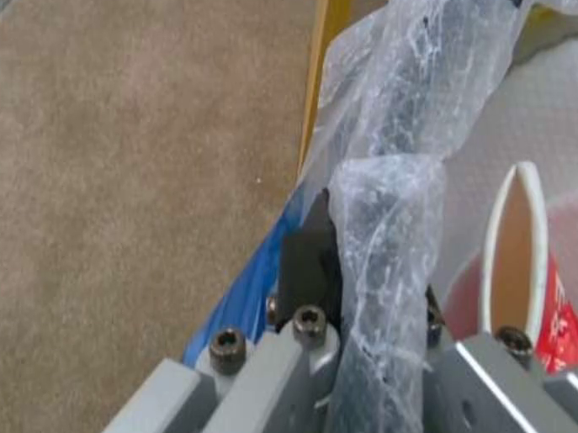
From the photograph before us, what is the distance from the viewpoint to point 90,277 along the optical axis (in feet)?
1.607

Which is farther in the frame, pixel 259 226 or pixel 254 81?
pixel 254 81

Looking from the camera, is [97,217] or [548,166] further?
[97,217]

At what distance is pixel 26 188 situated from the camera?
0.543 meters

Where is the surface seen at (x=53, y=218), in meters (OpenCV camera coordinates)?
(-0.296, 0.001, 0.525)

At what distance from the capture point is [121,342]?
45.4cm

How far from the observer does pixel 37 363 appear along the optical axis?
43.0 cm

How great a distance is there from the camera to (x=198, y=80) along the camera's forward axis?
0.711m

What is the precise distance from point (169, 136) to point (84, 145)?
0.384 ft

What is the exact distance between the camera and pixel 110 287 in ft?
1.598

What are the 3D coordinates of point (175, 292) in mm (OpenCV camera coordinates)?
(-135, 67, 496)

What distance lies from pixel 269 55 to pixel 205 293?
1.357 feet

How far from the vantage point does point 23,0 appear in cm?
76.1

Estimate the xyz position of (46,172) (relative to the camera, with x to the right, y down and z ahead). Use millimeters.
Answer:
(-326, -44, 562)

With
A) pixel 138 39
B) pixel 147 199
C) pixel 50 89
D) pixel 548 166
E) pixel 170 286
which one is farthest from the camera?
pixel 138 39

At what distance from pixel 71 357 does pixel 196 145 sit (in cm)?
28.4

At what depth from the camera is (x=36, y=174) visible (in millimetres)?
558

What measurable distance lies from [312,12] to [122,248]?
0.570 m

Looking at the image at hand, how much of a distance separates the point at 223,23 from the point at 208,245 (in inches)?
16.48

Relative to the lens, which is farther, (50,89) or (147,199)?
(50,89)

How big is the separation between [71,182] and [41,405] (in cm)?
23.4

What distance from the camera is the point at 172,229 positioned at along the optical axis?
1.780 ft

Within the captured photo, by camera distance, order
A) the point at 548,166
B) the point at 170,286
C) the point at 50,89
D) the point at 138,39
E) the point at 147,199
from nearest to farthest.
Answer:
1. the point at 548,166
2. the point at 170,286
3. the point at 147,199
4. the point at 50,89
5. the point at 138,39
